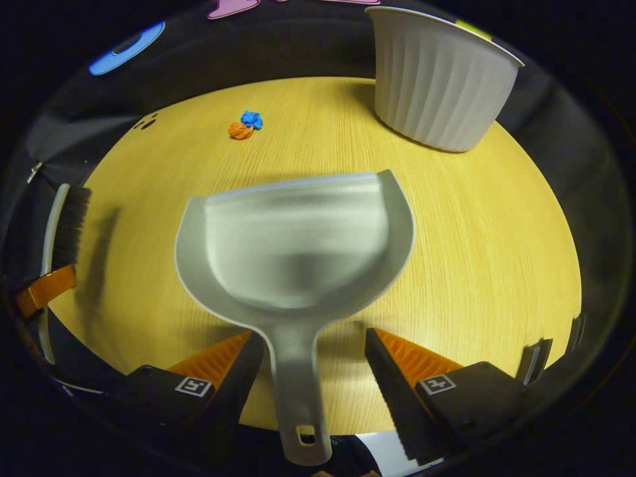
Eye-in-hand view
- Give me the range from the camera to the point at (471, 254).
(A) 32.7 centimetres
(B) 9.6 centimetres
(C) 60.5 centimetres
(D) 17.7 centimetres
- D
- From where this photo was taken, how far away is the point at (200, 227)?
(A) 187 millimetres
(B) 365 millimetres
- A
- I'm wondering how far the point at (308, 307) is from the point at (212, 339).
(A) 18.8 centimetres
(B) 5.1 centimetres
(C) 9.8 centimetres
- C
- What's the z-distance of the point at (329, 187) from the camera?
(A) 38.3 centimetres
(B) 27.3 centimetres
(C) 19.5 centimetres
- C
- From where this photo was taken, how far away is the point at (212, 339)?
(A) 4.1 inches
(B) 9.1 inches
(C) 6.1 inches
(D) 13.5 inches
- C
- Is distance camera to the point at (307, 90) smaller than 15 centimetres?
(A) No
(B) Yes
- A
